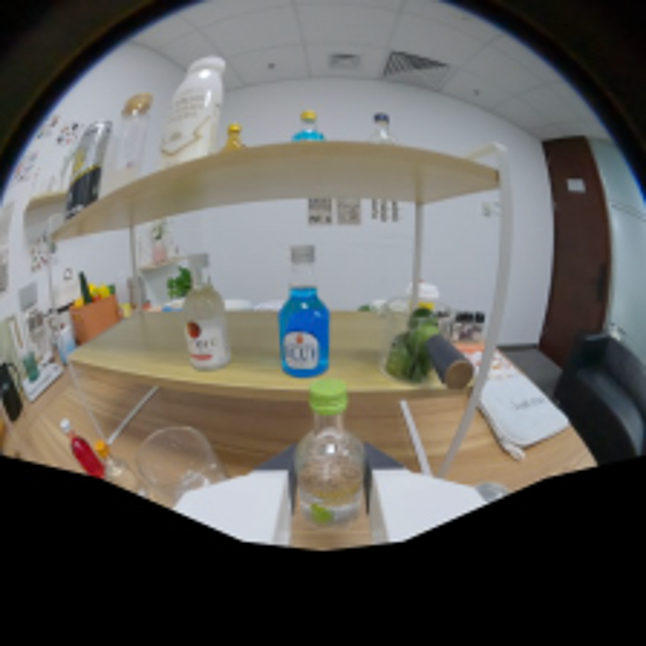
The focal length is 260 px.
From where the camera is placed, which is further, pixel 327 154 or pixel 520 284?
pixel 520 284

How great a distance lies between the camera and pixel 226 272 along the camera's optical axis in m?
1.99

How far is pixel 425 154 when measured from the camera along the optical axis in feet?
0.39

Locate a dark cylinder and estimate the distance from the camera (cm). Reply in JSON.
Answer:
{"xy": [451, 361], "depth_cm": 12.4}

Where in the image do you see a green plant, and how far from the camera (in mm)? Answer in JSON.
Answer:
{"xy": [413, 353], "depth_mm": 174}

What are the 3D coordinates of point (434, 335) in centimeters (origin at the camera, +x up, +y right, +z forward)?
(-0.8, 7.5, 16.0)

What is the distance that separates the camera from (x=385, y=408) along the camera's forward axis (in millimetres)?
394

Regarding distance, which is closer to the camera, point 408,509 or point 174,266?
point 408,509

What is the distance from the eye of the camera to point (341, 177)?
7.46 inches

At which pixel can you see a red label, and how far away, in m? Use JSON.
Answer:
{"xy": [194, 330], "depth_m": 0.184}

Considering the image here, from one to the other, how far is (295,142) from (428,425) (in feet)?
1.28

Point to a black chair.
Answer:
(607,393)

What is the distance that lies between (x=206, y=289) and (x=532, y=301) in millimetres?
2930

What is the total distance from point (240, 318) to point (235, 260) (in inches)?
71.62

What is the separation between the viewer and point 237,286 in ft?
6.68

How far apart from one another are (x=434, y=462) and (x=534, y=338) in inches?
115.52

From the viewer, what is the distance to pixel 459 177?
0.14 m

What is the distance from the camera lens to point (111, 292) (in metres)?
0.61

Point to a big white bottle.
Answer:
[194,108]

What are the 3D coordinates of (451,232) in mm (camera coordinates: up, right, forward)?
(777, 1072, 1814)

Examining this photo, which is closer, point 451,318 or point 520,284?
point 451,318

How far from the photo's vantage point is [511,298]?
1.98 m

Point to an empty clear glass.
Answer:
(180, 457)
